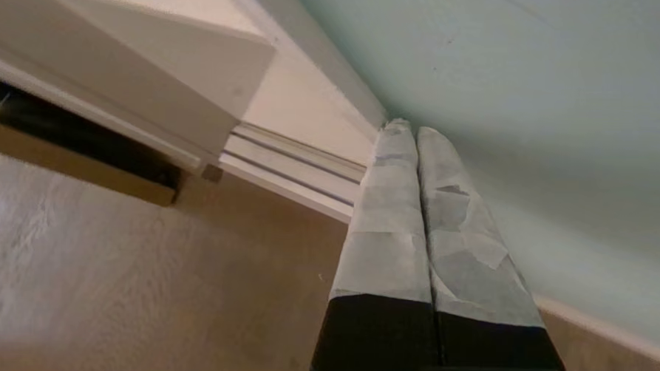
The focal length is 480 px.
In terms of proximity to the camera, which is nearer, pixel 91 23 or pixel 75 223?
pixel 91 23

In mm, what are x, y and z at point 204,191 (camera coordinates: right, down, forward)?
(-275, 11, 1084)

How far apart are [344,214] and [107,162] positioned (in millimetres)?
484

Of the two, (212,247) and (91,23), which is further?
(212,247)

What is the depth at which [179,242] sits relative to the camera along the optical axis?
1072mm

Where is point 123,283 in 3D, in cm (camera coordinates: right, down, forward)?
(-45.3, 21.5, 110.4)

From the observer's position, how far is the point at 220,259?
1.018m

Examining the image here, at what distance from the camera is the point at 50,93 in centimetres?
71.5

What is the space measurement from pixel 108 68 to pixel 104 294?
587 mm

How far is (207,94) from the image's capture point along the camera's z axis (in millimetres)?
896

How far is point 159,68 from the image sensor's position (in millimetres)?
812

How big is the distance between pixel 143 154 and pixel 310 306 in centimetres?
53.5

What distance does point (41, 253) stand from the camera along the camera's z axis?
1240mm

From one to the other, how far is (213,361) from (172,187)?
394mm

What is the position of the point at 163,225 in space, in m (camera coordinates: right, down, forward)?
(-0.368, 0.087, 1.104)

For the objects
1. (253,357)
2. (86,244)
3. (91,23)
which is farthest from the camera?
(86,244)

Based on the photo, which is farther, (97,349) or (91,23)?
(97,349)

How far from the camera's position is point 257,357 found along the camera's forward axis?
925mm

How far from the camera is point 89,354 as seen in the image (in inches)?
42.92

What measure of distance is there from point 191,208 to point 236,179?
0.415 feet

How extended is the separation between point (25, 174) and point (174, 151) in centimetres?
62.3

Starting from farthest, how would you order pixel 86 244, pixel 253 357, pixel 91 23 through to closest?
pixel 86 244, pixel 253 357, pixel 91 23

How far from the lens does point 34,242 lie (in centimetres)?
126.0
